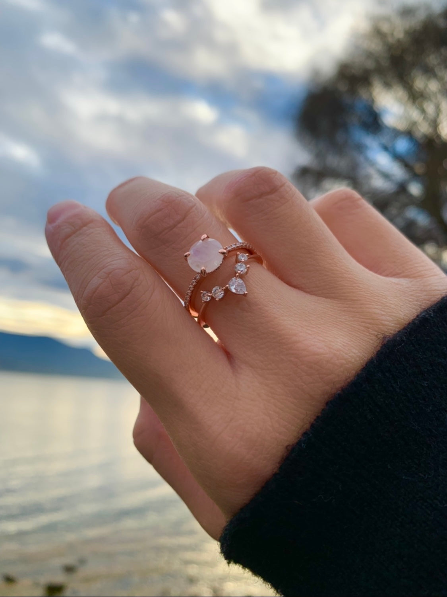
A gripper closing on the rose gold ring near (x=212, y=262) needs an opening of about 0.019 m.
